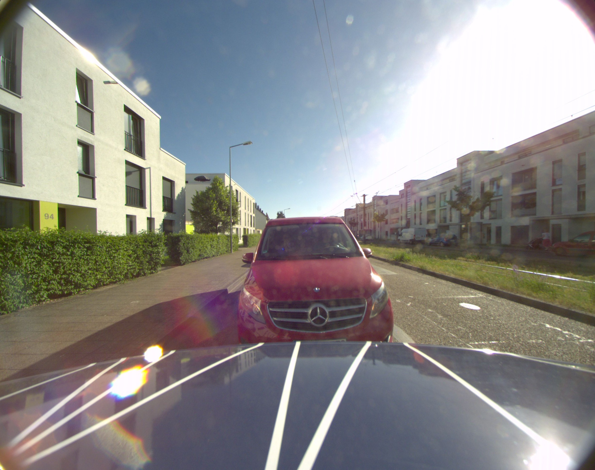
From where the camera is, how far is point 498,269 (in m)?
9.43

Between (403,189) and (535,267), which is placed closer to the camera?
(535,267)

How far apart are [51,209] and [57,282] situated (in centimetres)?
489

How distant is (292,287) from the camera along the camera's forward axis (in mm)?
2406

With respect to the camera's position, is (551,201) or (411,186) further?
(411,186)

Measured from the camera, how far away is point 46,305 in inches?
182

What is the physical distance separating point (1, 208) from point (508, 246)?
35558mm

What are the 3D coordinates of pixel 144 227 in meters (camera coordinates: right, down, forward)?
(-8.97, -0.57, 12.16)

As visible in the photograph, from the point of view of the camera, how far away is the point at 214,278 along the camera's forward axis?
7753 millimetres

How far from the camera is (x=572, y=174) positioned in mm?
19180

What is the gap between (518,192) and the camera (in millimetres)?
23751

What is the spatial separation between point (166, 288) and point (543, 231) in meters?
30.2

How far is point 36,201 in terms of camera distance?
711 centimetres

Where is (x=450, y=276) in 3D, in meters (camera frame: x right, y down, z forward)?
(4.80, 1.24, 6.60)

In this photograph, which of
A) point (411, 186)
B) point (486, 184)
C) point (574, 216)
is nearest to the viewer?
point (574, 216)

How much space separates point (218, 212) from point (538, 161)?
32.5m

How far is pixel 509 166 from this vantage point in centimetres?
2476

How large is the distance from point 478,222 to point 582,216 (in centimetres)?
1034

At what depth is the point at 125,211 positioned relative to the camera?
10.8m

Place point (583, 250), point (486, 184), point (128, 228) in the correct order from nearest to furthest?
1. point (128, 228)
2. point (583, 250)
3. point (486, 184)

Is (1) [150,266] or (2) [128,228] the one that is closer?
(1) [150,266]

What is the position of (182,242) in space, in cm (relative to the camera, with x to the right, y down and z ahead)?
(-540, 26, 971)

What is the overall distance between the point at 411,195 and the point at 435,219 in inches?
366
